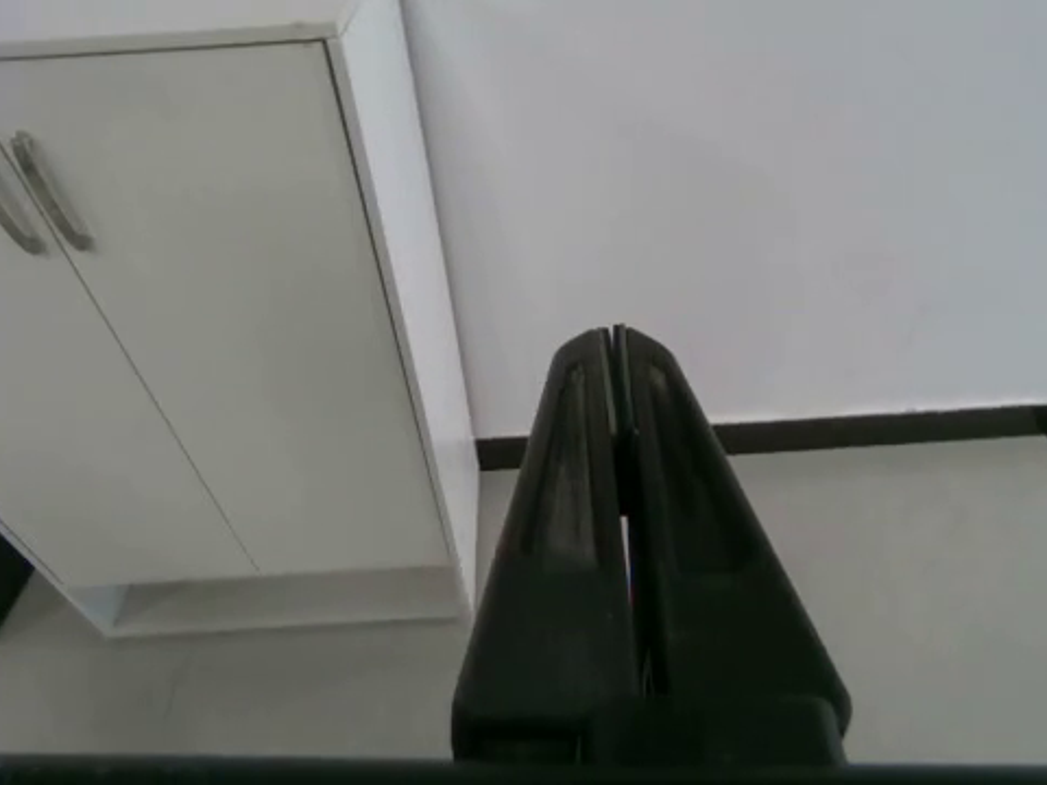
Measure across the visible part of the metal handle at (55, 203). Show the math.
Real span: about 11.4 cm
Edges: (15, 136), (83, 250)
Apparent span = sqrt((83 - 15)^2 + (250 - 136)^2) = 133 px
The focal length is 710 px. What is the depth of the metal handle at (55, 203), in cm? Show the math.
Depth = focal length * real span / apparent span = 710 * 11.4 / 133 = 60.9 cm
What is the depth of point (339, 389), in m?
0.839
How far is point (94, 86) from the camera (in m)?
0.557
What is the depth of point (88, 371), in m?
0.804
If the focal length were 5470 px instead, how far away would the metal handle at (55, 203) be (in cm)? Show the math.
Depth = focal length * real span / apparent span = 5470 * 11.4 / 133 = 468.9 cm
